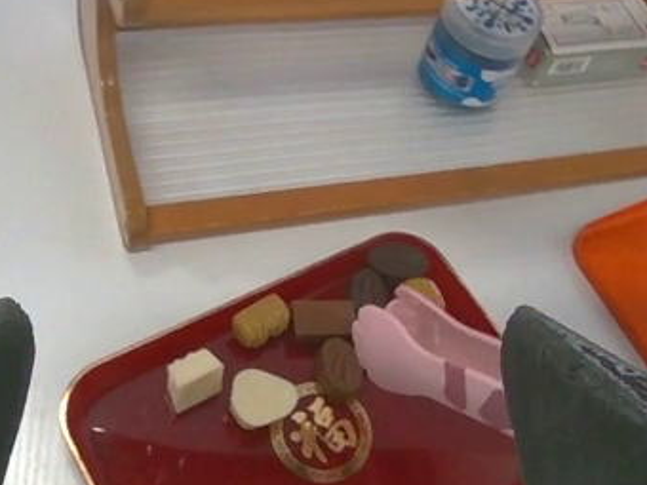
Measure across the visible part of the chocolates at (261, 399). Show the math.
Physical size ≈ 3.6 cm
Edges: (229, 399), (297, 399)
Size in pixels = 297 - 229 = 68 px
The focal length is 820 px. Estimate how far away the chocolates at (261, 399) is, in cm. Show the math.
Depth = focal length × physical size / size in pixels = 820 × 3.6 / 68 = 43.4 cm
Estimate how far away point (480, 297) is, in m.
0.51
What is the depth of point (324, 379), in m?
0.45
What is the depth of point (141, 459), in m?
0.41
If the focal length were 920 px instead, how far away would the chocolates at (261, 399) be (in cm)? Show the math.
Depth = focal length × physical size / size in pixels = 920 × 3.6 / 68 = 48.7 cm
